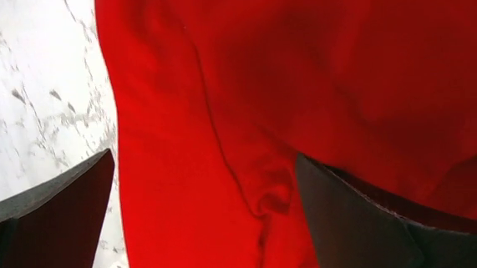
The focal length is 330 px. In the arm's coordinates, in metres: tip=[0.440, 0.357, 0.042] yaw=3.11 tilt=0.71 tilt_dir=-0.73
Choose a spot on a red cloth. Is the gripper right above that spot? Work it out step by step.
Red cloth: at (266, 37)
Where the gripper would land: (227, 139)
Error right in the image ≈ 0.018 m
Error up in the image ≈ 0.054 m
Image right, in the arm's axes = (cos(yaw), sin(yaw)) = (cos(3.11), sin(3.11)) = (-1.000, 0.032)
Image up, in the arm's axes = (-sin(yaw), cos(yaw)) = (-0.032, -1.000)
Move = error right · image right + error up · image up = 0.018 · (-1.000, 0.032) + 0.054 · (-0.032, -1.000) = (-0.020, -0.053) m
New position = tip + move = (0.440, 0.357) + (-0.020, -0.053) = (0.420, 0.304) m
Distance to move = √((-0.020)² + (-0.053)²) = 0.057 m
Lined up (within 0.02 m)? 0.057 ≥ 0.02, so no
